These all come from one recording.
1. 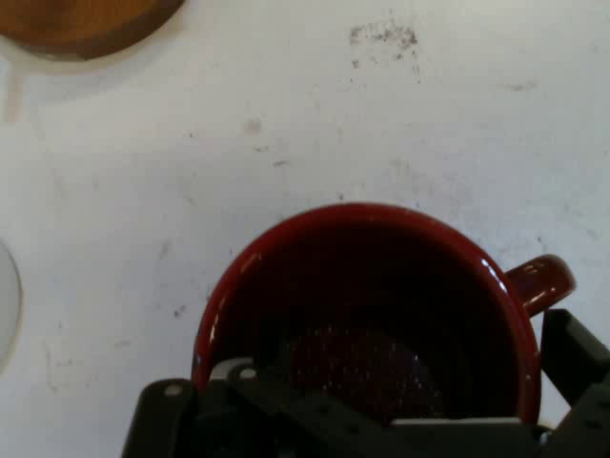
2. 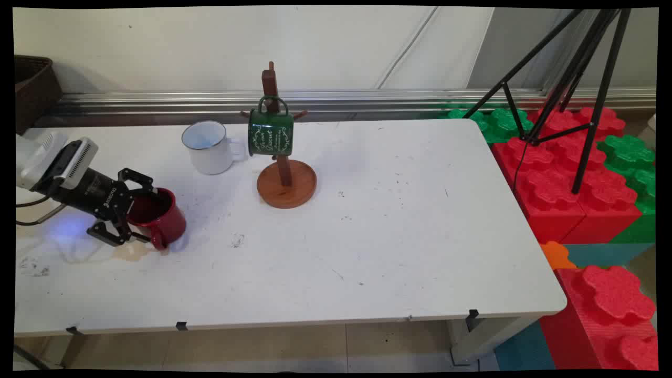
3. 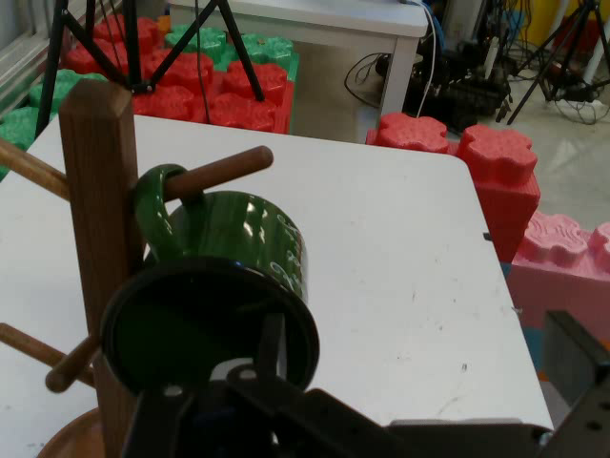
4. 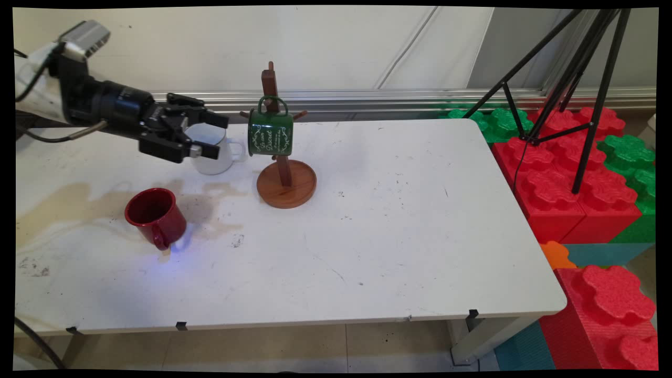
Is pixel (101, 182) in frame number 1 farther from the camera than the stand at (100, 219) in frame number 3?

Yep.

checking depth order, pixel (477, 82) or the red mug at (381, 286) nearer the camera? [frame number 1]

red mug at (381, 286)

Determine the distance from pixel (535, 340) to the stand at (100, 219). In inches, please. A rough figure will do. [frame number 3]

45

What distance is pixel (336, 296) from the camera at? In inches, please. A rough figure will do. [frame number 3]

24

